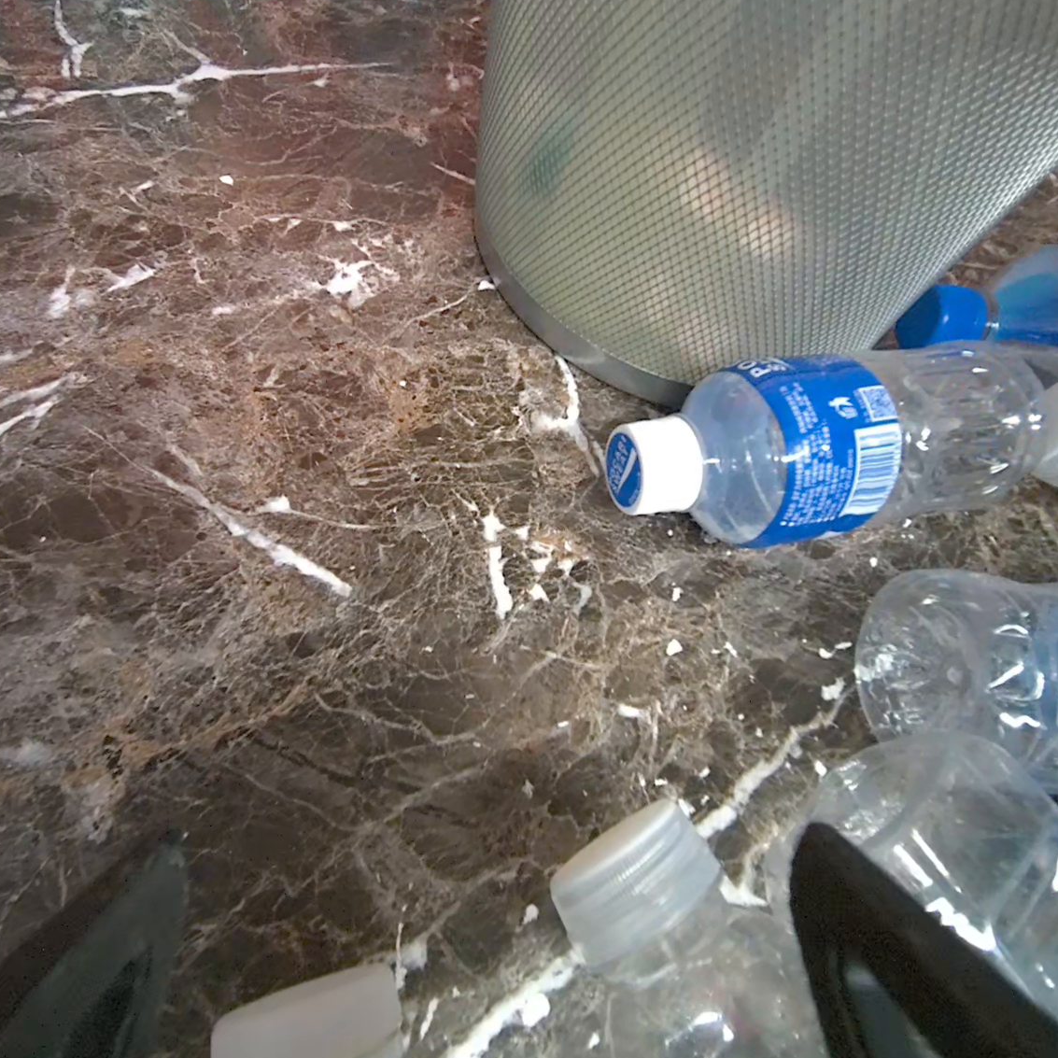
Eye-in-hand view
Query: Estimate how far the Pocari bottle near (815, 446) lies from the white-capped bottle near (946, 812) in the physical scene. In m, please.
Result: 0.101 m
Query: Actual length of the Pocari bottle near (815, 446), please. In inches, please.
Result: 6.4 in
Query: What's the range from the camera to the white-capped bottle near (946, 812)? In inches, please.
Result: 6.3 in
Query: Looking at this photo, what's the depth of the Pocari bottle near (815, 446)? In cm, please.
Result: 20.3 cm
